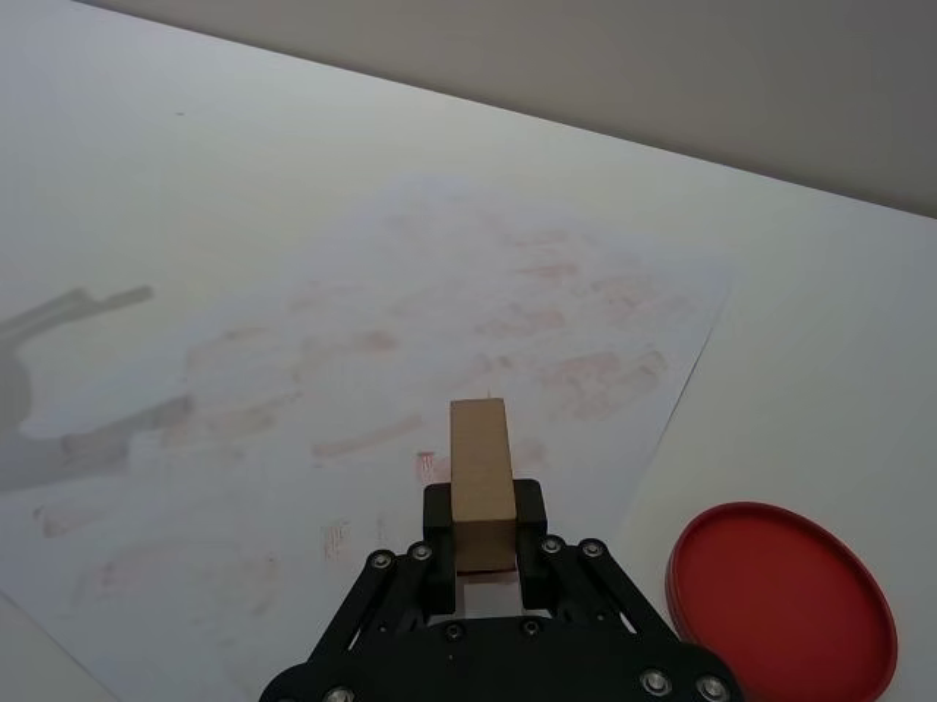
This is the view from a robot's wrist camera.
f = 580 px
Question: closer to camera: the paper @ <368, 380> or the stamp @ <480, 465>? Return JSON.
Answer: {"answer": "stamp"}

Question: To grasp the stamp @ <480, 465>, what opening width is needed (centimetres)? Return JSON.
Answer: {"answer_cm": 1.9}

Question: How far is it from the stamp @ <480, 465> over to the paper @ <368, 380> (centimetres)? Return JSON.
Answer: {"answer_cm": 9.1}

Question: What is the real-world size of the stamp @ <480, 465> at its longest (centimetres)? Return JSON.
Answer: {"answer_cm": 5.4}

